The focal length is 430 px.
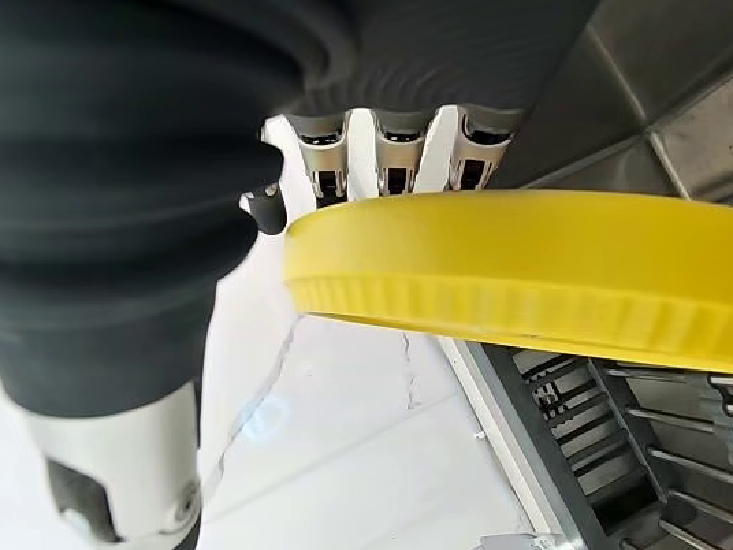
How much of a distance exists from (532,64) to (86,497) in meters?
0.102

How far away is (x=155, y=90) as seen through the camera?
44 mm

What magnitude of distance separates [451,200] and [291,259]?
0.207ft

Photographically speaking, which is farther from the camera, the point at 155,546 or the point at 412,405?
the point at 412,405

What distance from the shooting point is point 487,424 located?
468 millimetres

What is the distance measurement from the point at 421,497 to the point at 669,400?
28.6cm

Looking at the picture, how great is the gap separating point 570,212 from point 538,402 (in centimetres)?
27.1

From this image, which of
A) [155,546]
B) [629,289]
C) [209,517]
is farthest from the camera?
[209,517]

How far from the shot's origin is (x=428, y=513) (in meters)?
0.476

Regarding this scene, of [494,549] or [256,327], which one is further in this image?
[256,327]

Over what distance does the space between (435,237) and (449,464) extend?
1.459ft

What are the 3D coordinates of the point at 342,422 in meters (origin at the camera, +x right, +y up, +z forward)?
(-0.027, -0.167, 0.483)

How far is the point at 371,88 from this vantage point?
8.4 centimetres

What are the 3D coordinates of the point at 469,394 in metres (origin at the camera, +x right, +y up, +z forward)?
(0.116, -0.134, 0.481)

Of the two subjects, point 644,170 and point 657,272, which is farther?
point 644,170

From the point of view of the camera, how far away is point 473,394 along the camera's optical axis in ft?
1.560

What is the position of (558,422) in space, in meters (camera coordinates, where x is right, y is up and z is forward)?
(0.144, -0.110, 0.323)

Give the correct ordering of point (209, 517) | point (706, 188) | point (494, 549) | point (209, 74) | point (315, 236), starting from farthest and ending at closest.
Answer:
point (209, 517), point (494, 549), point (706, 188), point (315, 236), point (209, 74)

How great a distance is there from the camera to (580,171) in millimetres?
354

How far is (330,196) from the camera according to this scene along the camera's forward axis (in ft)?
0.585

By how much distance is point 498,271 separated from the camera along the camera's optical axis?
0.321 feet

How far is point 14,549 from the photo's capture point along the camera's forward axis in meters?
0.444

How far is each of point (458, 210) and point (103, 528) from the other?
0.092m
